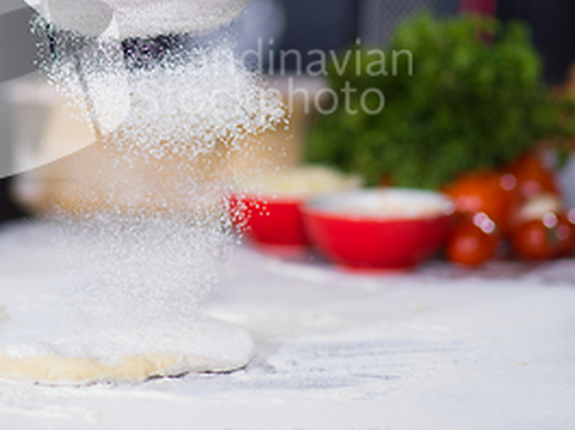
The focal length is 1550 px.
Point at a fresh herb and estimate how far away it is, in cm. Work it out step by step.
Pixel: (441, 103)
Edges: (311, 131), (571, 100)
Size in pixels = sqrt((571 - 311)^2 + (131 - 100)^2) = 262 px
Real size ≈ 23.3 cm
Depth = focal length * real size / size in pixels = 1550 * 23.3 / 262 = 137.8 cm
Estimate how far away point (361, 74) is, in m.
1.395
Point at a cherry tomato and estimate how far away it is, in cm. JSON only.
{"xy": [547, 237], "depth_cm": 132.0}
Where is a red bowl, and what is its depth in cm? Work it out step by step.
Pixel: (378, 226)
Edges: (304, 229), (450, 224)
Size in pixels = sqrt((450 - 304)^2 + (229 - 224)^2) = 146 px
Real size ≈ 12.1 cm
Depth = focal length * real size / size in pixels = 1550 * 12.1 / 146 = 128.5 cm
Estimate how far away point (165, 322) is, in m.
1.115
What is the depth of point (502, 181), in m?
1.358
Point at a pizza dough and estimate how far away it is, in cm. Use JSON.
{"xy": [92, 348], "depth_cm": 106.8}
